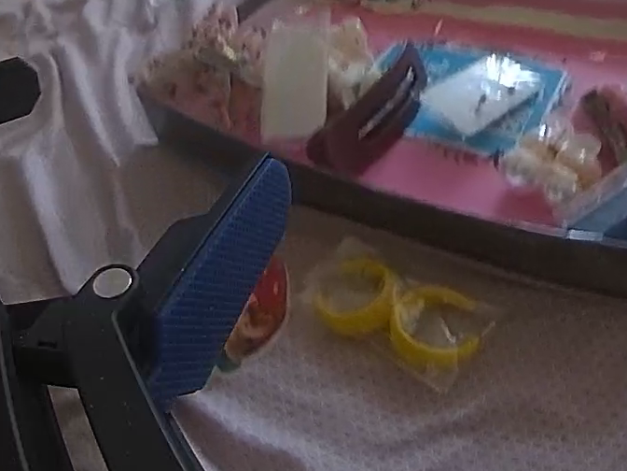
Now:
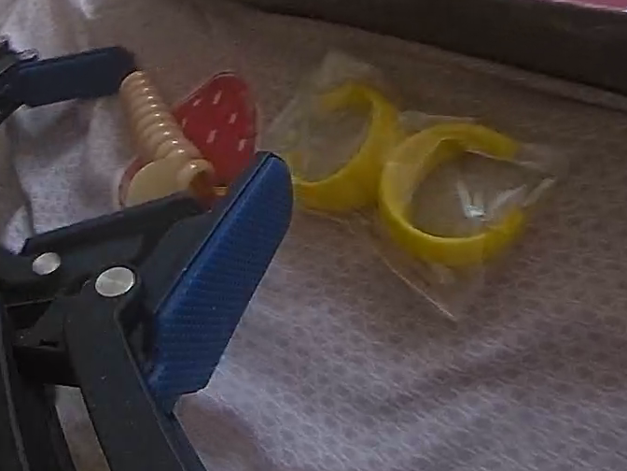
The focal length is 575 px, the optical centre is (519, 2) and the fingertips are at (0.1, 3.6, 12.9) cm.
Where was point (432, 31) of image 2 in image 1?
[417, 231]
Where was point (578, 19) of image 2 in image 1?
[511, 232]
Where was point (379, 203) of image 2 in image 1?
[391, 328]
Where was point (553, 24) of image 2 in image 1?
[496, 234]
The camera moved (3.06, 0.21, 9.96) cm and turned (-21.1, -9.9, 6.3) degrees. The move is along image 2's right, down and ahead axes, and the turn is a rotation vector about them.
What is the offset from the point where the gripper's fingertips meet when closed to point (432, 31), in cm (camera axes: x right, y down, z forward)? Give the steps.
Match in image 1: (417, 231)
Lens distortion: significant, but it mostly cancels in the depth
Corrected for the turn = (417, 231) rotated by (21.1, 9.9, -6.3) degrees = (534, 10)
Disparity in x = 534 - 432 = 102 px
Pixels from centre = 534 - 519 = 15 px
Depth = (focal length * move right - pixels from centre * move ahead) / disparity = (575 * 3.06 - 15 * 9.96) / 102 = (1759.5 - 149.4) / 102 = 1610.1 / 102 = 15.8 cm
Right of the camera = (x - centre x) * depth / focal length = (432 - 519) * 15.8 / 575 = -2.4 cm
Down from the camera = (y - centre y) * depth / focal length = (31 - 2) * 15.8 / 575 = 0.8 cm
Offset = (right, down, depth) - fingertips = (-2.4, 0.8, 15.8) - (0.1, 3.6, 12.9) = (-2.5, -2.8, 2.9) cm
Between the fingers? no
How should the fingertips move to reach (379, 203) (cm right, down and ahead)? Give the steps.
Match in image 1: (391, 328)
Lens distortion: significant, but it mostly cancels in the depth
Corrected for the turn = (391, 328) rotated by (21.1, 9.9, -6.3) degrees = (523, 89)
Disparity in x = 523 - 379 = 144 px
Pixels from centre = 523 - 519 = 4 px
Depth = (focal length * move right - pixels from centre * move ahead) / disparity = (575 * 3.06 - 4 * 9.96) / 144 = (1759.5 - 39.84) / 144 = 1719.66 / 144 = 11.9 cm
Right of the camera ≈ -3.1 cm
Down from the camera ≈ 4.4 cm
Offset = (right, down, depth) - fingertips = (-3.1, 4.4, 11.9) - (0.1, 3.6, 12.9) = (-3.2, 0.8, -1.0) cm
Between the fingers? maybe
